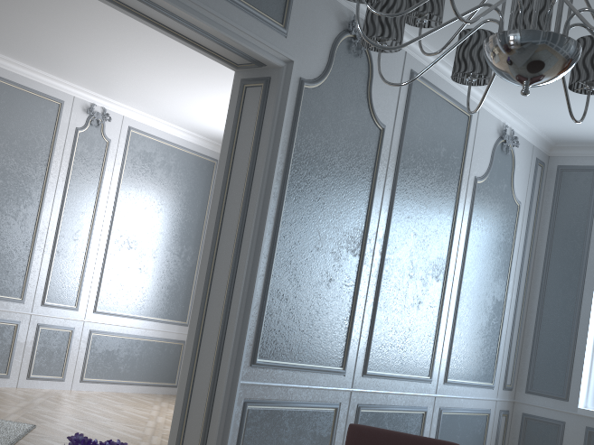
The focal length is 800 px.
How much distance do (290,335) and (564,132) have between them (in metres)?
3.20

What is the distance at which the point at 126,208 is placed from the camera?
7810 mm

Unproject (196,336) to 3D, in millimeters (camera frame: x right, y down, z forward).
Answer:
(-488, 555, 3875)

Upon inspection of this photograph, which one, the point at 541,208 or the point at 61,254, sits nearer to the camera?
the point at 541,208

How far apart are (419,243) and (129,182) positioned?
373 centimetres

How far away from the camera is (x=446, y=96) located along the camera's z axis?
203 inches

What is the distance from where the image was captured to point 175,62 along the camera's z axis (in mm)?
6026

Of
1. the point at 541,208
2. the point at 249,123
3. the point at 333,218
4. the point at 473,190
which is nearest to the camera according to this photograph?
the point at 249,123

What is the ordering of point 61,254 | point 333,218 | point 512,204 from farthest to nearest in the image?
point 61,254 > point 512,204 > point 333,218

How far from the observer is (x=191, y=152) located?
8441 mm

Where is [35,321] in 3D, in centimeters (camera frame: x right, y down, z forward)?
(-233, 89, 707)

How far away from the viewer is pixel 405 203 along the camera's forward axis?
16.0 feet

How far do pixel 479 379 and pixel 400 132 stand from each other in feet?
6.94

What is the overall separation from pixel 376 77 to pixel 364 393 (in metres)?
1.81

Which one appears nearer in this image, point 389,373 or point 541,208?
point 389,373

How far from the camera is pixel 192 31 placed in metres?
3.60

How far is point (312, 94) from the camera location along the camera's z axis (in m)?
4.08

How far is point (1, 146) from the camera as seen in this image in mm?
6719

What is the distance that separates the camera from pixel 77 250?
7.38 metres

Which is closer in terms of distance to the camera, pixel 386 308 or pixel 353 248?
pixel 353 248

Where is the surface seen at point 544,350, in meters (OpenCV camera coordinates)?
(1.94, 1.01, 6.30)

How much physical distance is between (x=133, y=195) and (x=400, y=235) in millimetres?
3781

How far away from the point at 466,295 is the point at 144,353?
12.4 ft
